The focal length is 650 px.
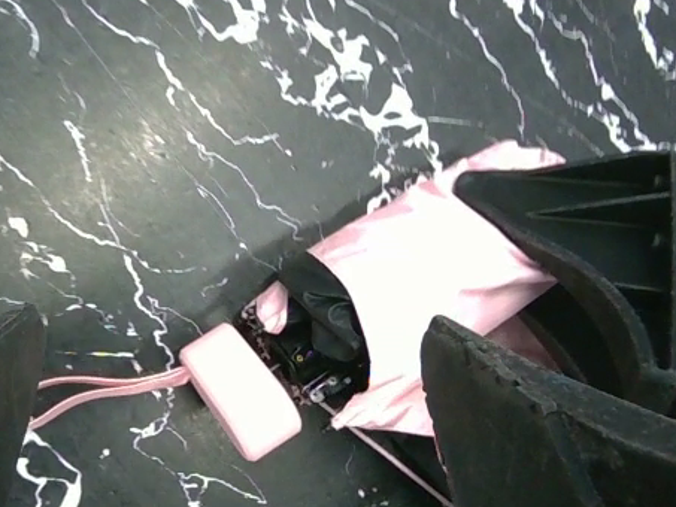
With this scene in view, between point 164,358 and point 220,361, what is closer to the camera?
point 220,361

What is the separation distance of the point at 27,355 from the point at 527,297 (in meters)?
0.19

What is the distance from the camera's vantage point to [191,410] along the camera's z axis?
0.28 m

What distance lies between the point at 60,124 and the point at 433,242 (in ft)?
0.53

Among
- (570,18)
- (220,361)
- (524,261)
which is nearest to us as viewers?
(220,361)

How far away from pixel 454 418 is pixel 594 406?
39 mm

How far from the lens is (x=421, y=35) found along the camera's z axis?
12.76 inches

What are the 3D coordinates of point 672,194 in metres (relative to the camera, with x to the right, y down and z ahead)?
(0.112, -0.020, 0.238)

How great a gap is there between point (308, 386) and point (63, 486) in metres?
0.11

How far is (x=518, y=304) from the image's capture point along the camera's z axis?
10.29 inches

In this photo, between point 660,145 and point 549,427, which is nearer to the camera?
point 549,427

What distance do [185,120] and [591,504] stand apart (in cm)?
23.6

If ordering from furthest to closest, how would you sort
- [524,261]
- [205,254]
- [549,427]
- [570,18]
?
[570,18], [205,254], [524,261], [549,427]

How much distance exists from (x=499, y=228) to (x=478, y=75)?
0.11m

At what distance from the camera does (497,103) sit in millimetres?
340

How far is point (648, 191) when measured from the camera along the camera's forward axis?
0.853ft

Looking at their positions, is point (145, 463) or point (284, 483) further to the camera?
point (284, 483)

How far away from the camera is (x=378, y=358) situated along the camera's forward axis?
0.23 meters

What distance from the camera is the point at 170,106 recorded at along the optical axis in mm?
275

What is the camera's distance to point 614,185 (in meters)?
0.27

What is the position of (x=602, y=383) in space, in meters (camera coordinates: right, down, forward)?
(0.095, 0.048, 0.254)

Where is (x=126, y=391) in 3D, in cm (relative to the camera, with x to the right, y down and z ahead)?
(-8.9, 5.8, 26.1)

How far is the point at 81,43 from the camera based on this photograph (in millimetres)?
261
